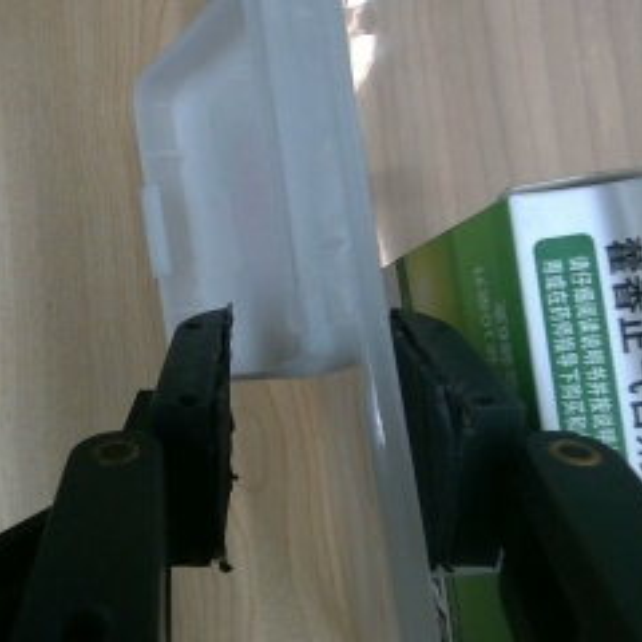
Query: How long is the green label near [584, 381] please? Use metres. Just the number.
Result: 0.029
